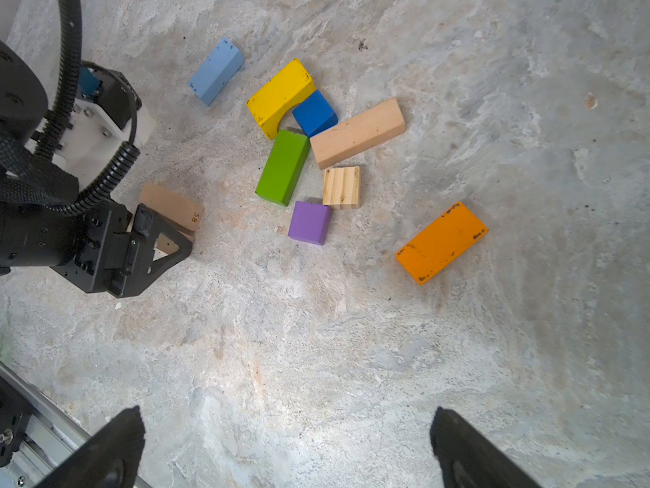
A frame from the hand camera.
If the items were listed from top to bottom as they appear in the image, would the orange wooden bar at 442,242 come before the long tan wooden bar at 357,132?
no
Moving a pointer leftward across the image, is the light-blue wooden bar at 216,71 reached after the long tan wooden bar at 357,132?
yes
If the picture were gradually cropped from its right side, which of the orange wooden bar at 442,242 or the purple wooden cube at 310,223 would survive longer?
the purple wooden cube
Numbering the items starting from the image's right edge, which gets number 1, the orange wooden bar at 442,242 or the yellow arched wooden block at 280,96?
the orange wooden bar
